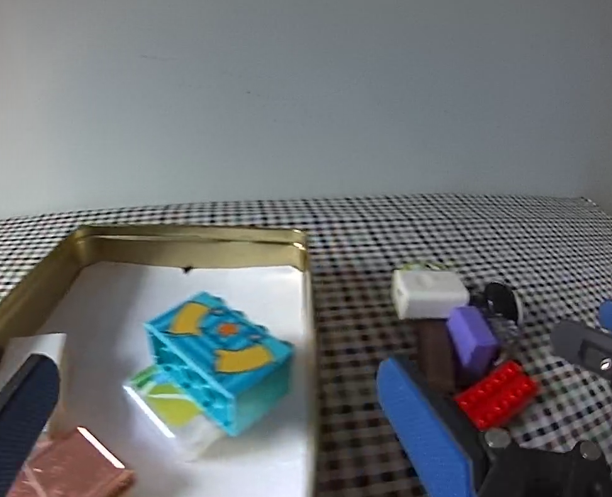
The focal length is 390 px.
the spot at 5,331 or the spot at 296,466 in front = spot at 296,466
lens-to-spot at 404,316 distance (meters) = 0.27
depth of the spot at 360,458 (meters) = 0.20
depth at the spot at 494,257 (meters) = 0.40
